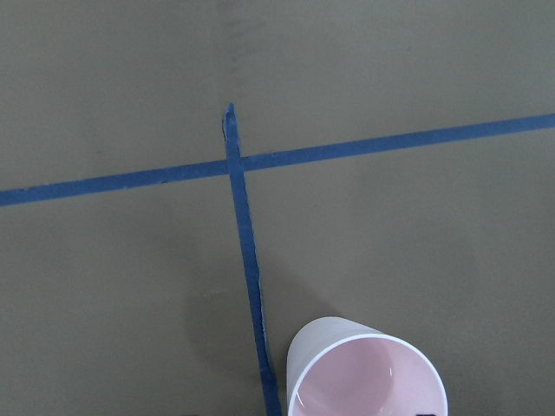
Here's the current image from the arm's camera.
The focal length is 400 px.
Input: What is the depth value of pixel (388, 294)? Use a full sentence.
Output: The distance from the camera to pixel (388, 294) comes out to 27.5 cm.
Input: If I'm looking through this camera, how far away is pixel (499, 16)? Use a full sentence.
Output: The distance from the camera to pixel (499, 16) comes out to 29.3 cm.
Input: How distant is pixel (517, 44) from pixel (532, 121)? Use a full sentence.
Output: The estimated distance from pixel (517, 44) to pixel (532, 121) is 5.8 cm.
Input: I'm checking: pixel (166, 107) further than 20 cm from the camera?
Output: yep
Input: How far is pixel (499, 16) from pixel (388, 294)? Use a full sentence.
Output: Measured in 3D, the distance from pixel (499, 16) to pixel (388, 294) is 21.8 cm.
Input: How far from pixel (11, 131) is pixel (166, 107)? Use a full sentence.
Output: From pixel (166, 107) to pixel (11, 131) it is 9.8 cm.
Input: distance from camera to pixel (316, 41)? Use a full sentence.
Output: The camera is separated from pixel (316, 41) by 27.8 cm.
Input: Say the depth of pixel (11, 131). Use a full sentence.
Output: As far as I can tell, pixel (11, 131) is 25.6 cm from the camera.
